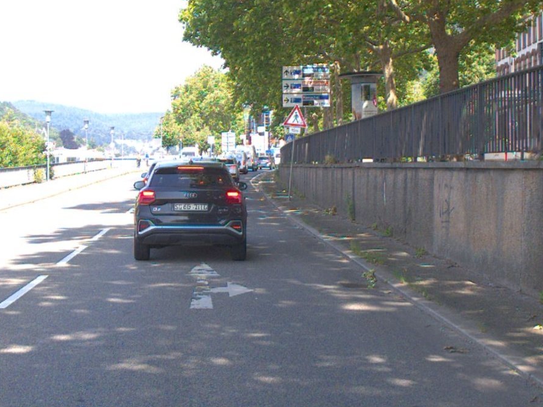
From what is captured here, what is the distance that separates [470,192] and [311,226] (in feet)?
28.0

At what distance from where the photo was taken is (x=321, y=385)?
685 centimetres

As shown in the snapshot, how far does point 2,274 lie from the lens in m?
13.4

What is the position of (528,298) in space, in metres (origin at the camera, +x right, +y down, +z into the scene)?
(2.64, 0.94, 10.40)

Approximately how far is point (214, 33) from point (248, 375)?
32.2 metres

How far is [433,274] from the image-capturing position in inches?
504

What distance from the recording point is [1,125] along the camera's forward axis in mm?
55058

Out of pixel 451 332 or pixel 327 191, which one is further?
pixel 327 191

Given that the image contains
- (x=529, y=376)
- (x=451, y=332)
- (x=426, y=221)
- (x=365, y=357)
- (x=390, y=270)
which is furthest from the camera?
(x=426, y=221)

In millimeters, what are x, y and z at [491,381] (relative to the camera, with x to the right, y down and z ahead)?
(1508, 1166, 6958)

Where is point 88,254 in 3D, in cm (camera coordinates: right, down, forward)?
(-296, 80, 1593)

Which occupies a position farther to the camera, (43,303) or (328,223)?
(328,223)

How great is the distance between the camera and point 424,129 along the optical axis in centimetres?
1694

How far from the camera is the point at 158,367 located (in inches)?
293

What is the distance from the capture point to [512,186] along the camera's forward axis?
1170cm

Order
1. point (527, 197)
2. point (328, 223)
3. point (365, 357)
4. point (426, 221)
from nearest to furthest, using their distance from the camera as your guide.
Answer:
1. point (365, 357)
2. point (527, 197)
3. point (426, 221)
4. point (328, 223)

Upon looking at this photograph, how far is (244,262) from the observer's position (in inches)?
593

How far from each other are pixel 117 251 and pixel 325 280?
4852mm

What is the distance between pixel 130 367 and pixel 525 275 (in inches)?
221

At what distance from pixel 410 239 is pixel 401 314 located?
7256 mm

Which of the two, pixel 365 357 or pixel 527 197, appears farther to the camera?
pixel 527 197

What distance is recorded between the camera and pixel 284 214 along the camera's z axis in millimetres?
27261

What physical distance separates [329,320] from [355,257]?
5972 mm
